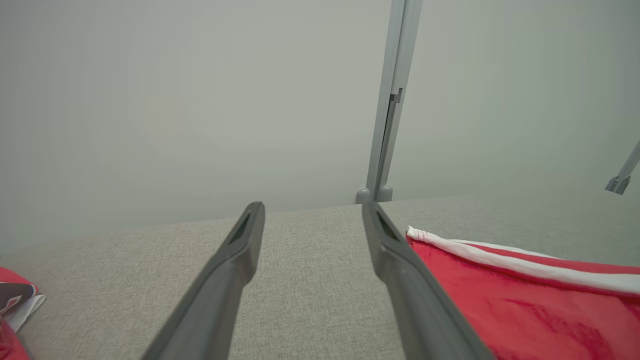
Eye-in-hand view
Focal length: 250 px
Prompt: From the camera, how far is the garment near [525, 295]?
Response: 8.2 inches

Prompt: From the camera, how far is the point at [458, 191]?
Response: 30.8 inches

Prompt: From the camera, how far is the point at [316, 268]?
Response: 10.0 inches

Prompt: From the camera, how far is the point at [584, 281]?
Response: 8.2 inches

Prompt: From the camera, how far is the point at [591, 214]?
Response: 14.7 inches

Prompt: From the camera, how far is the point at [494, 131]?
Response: 27.5 inches

